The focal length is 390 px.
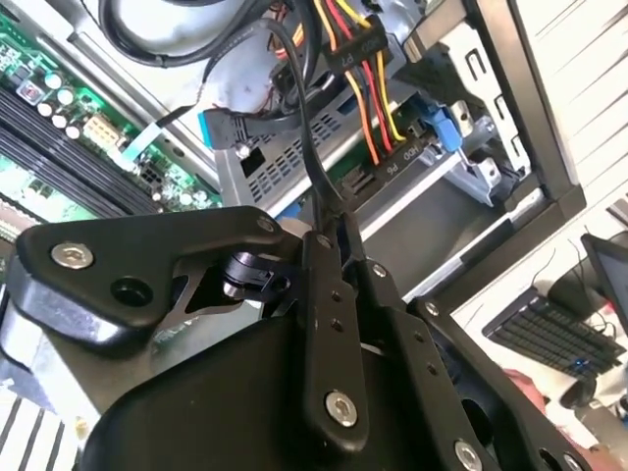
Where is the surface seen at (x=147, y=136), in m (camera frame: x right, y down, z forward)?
(-0.108, -0.064, 0.252)

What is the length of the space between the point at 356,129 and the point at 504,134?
2.50 inches

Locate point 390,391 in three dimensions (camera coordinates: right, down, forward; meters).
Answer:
(0.016, 0.032, 0.080)

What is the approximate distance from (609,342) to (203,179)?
3.071 ft

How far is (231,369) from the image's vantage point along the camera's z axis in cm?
7.0

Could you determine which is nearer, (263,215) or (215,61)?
(263,215)

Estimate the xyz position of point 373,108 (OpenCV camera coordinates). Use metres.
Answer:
(0.025, -0.052, 0.160)

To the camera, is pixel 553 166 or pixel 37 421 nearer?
pixel 553 166

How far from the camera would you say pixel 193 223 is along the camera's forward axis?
95mm

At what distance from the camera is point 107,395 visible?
6.1 cm

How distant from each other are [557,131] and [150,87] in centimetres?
24.7

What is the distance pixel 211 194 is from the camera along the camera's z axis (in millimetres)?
304

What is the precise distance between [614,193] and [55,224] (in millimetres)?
578

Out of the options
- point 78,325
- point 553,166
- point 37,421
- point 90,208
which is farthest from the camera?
point 37,421

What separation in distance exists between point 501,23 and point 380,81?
0.046 meters

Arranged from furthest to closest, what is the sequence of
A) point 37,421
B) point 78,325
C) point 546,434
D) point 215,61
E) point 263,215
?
point 37,421 → point 215,61 → point 263,215 → point 546,434 → point 78,325

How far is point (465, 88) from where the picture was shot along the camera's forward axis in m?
0.151

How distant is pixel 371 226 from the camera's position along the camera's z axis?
0.618 feet

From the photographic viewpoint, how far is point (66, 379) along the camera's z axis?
62 millimetres

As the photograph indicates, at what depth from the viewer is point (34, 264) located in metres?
0.063

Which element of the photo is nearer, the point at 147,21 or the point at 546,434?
the point at 546,434

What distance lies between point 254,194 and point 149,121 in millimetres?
126

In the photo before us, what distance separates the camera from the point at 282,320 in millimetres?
88
